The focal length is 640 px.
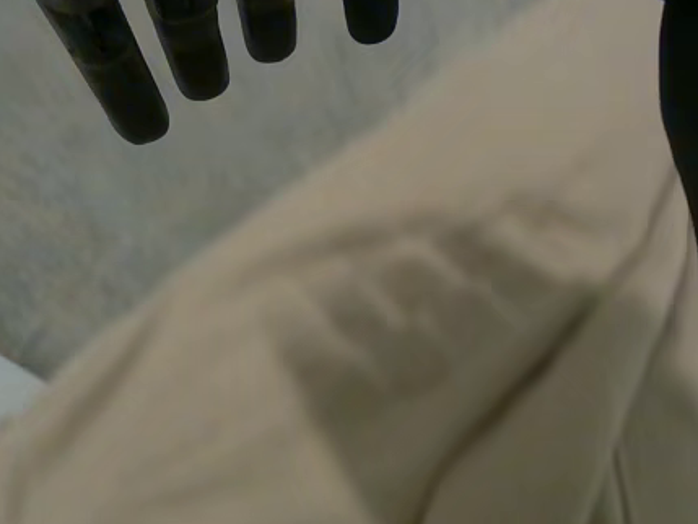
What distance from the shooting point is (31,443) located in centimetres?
24.9

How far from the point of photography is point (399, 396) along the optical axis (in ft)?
0.584

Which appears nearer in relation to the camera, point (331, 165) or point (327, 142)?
point (331, 165)

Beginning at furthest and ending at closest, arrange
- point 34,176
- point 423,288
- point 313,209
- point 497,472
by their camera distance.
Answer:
point 34,176 → point 313,209 → point 423,288 → point 497,472

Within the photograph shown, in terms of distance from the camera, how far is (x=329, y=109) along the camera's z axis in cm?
54.4

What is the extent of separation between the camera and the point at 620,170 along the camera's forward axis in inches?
8.62

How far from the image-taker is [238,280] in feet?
0.869

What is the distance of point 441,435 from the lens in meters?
0.160

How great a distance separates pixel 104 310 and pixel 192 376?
1.046 ft

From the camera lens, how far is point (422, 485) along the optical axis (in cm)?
15.1

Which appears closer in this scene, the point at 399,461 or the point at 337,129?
the point at 399,461

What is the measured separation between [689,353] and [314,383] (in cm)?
10.9

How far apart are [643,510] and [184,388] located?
157 mm

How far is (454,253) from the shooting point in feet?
0.770

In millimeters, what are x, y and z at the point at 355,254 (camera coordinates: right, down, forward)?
(3, -3, 256)

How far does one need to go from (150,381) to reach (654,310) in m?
0.180

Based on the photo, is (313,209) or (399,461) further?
(313,209)

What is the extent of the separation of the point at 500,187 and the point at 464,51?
35.9 centimetres

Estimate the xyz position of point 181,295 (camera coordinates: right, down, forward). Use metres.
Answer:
(-0.070, 0.014, 0.273)

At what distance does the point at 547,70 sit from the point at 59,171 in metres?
0.371

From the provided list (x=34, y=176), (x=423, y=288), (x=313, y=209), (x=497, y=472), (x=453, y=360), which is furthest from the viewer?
(x=34, y=176)

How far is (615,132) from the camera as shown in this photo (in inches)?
9.17

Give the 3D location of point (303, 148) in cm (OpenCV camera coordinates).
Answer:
(-3.7, -9.5, 54.3)
